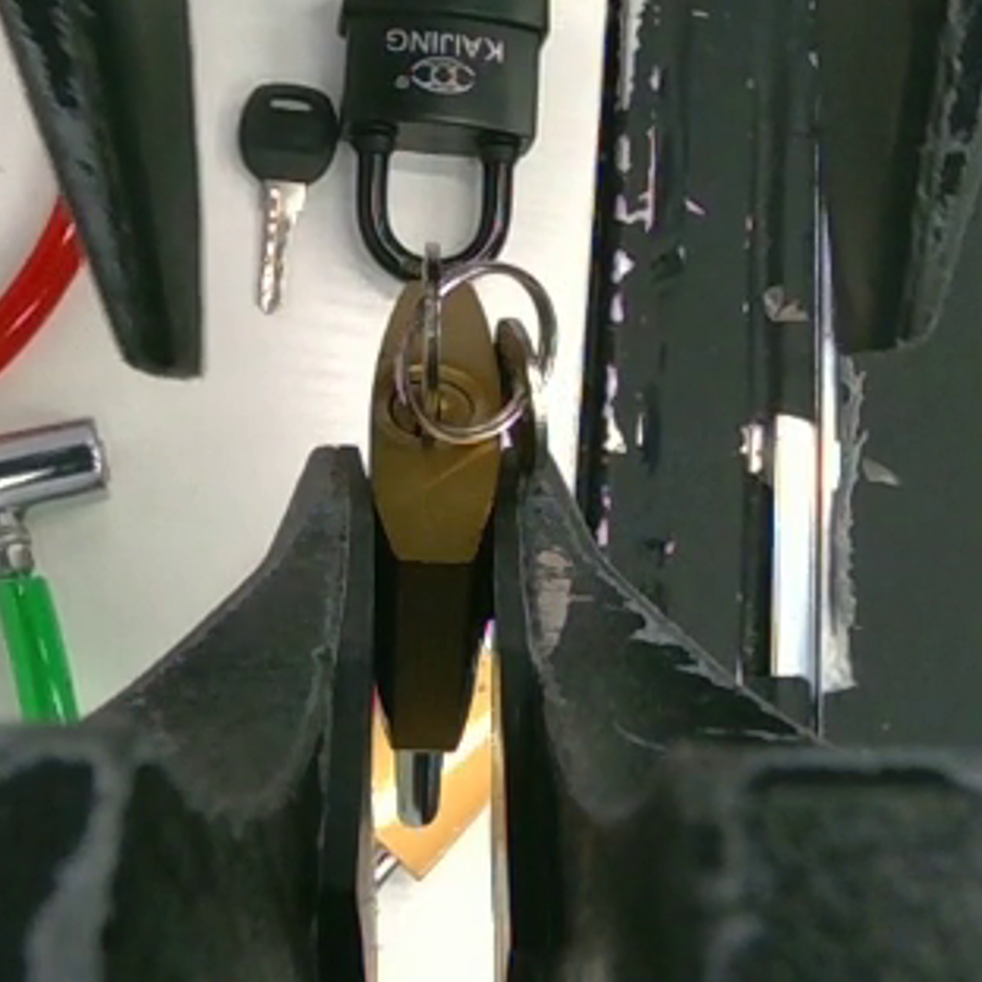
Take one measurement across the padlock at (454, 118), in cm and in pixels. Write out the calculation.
Physical size ≈ 5.1 cm
Edge pixels: (344, 118), (536, 118)
Apparent size = 536 - 344 = 192 px
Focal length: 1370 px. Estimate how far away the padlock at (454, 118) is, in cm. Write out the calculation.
Distance = focal length * physical size / apparent size = 1370 * 5.1 / 192 = 36.4 cm
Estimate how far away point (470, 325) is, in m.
0.134
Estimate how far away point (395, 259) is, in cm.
35.9
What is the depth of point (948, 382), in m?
0.383
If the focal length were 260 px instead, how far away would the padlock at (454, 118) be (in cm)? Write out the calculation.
Distance = focal length * physical size / apparent size = 260 * 5.1 / 192 = 6.9 cm
